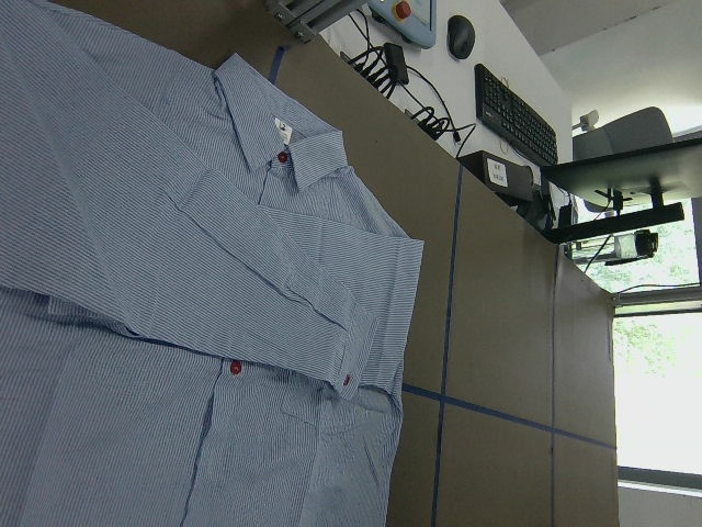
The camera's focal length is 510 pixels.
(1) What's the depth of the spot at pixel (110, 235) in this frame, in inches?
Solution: about 16.8in
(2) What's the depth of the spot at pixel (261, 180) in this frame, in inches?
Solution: about 22.0in
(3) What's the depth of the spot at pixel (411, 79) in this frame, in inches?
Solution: about 39.5in
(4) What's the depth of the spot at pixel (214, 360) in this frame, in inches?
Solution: about 18.9in
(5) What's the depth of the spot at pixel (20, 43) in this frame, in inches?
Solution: about 15.6in
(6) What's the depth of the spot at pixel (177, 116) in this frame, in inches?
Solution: about 19.4in
